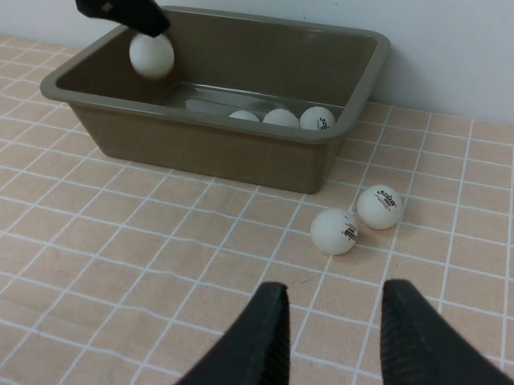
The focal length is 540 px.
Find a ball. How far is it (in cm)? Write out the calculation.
Location: (335, 225)
Edge pixels: (310, 231), (358, 231)
Size in the image = 358 − 310 = 48 px
Real size ≈ 4.0 cm
Distance from the camera = focal length × real size ÷ size in the image = 540 × 4.0 ÷ 48 = 45.0 cm
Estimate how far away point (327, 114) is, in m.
0.581
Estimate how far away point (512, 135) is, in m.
0.609
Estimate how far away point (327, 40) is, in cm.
61.9
